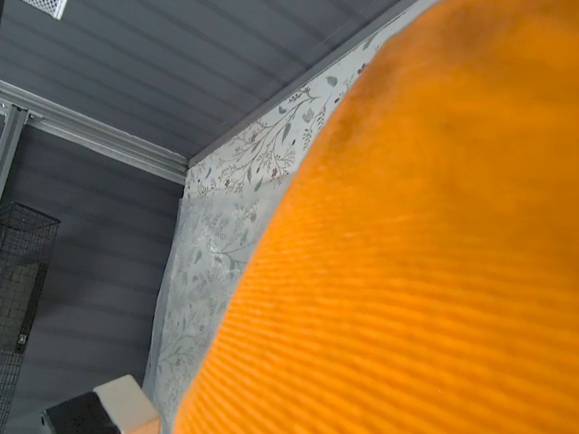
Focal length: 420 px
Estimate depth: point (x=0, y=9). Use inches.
approximately 22.7 inches

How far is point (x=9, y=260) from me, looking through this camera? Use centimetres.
approximately 67.8 centimetres

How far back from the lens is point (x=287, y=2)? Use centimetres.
approximately 56.6 centimetres

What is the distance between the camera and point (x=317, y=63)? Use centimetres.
approximately 65.4 centimetres

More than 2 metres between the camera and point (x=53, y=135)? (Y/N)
N

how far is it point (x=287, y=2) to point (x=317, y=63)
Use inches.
approximately 4.3 inches

